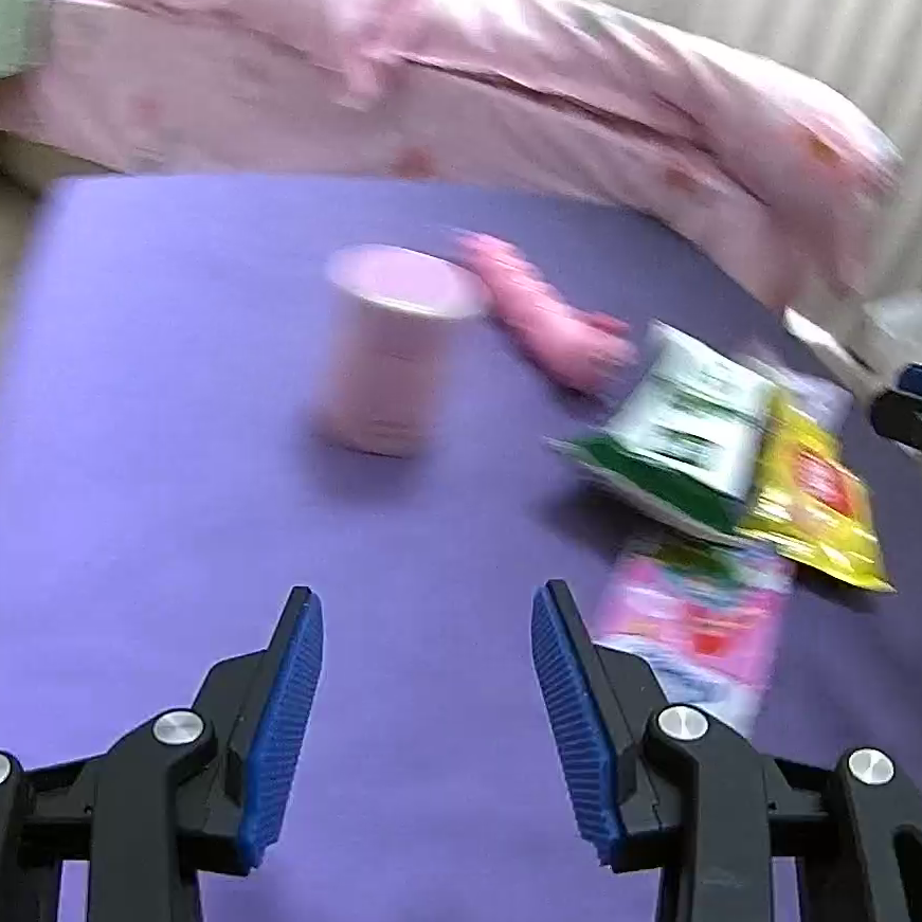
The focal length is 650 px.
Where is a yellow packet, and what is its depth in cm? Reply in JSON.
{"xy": [817, 504], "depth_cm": 27.9}
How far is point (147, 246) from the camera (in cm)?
34.4
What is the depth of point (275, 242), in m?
0.374
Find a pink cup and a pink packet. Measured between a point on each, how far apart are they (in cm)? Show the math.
Pink cup: at (394, 350), depth ≈ 22.8 cm
Pink packet: at (695, 631), depth ≈ 20.8 cm
Offset in the image plane ≈ 14.4 cm
Depth offset = 22.8 - 20.8 = 2.0 cm
Straight-line distance = √(offset in the image plane² + depth offset²) = √(14.4² + 2.0²) = 14.5 cm
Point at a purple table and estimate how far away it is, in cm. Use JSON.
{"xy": [177, 430], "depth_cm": 24.4}
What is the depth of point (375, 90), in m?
0.662
